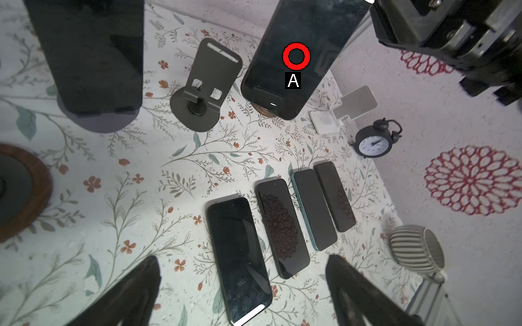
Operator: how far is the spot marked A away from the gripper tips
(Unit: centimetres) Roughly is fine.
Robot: 17 centimetres
